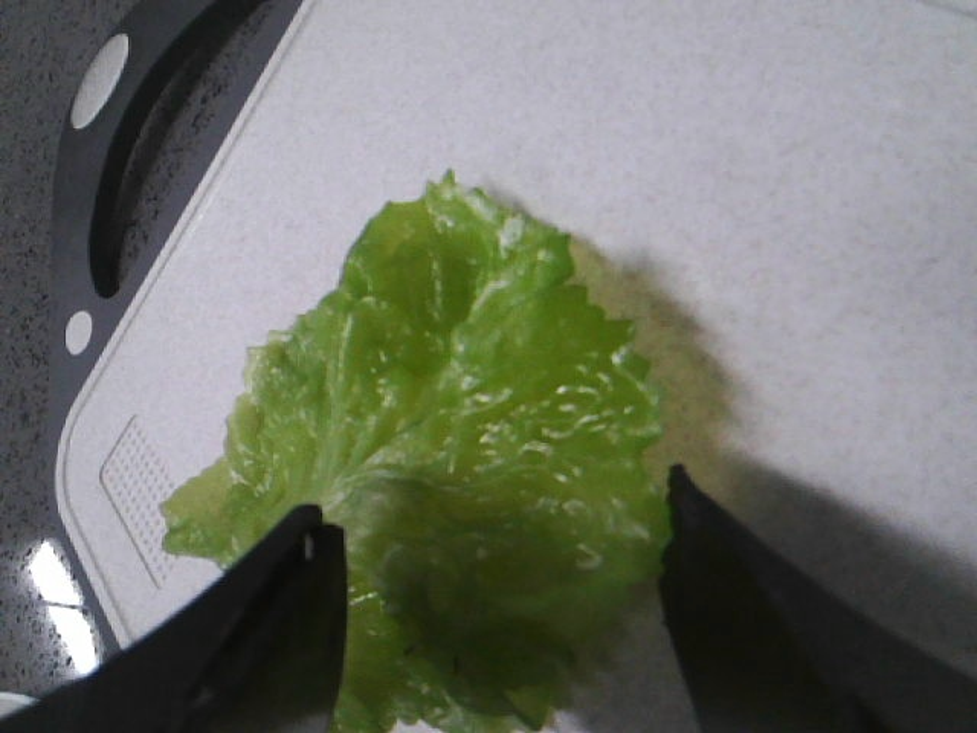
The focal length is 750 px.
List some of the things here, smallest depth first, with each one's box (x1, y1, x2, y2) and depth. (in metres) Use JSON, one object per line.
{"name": "green lettuce leaf", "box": [163, 174, 669, 733], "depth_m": 0.129}
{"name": "white cutting board", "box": [58, 0, 977, 641], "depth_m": 0.133}

